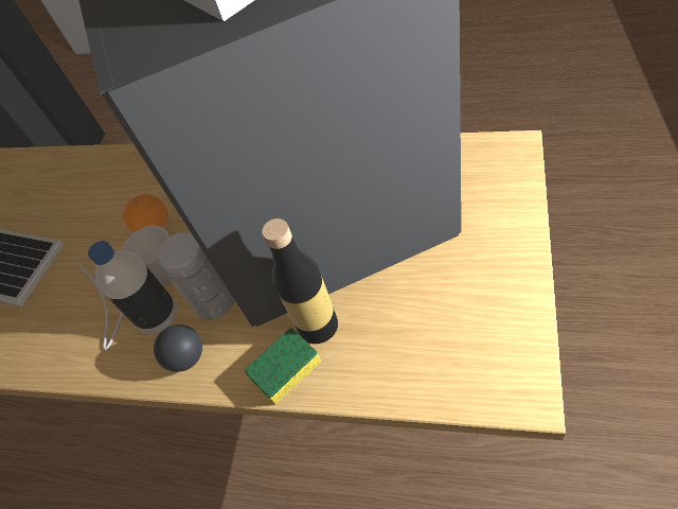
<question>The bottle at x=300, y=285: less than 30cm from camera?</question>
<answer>No.</answer>
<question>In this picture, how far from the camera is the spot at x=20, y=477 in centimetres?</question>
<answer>158.2cm.</answer>
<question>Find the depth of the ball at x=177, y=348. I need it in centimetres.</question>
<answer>77.6cm.</answer>
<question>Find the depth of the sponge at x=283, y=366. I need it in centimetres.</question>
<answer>76.4cm.</answer>
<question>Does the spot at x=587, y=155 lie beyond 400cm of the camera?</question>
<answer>No.</answer>
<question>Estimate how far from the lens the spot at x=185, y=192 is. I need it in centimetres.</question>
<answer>60.6cm.</answer>
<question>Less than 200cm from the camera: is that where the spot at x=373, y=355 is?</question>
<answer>Yes.</answer>
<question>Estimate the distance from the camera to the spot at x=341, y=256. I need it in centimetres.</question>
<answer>79.5cm.</answer>
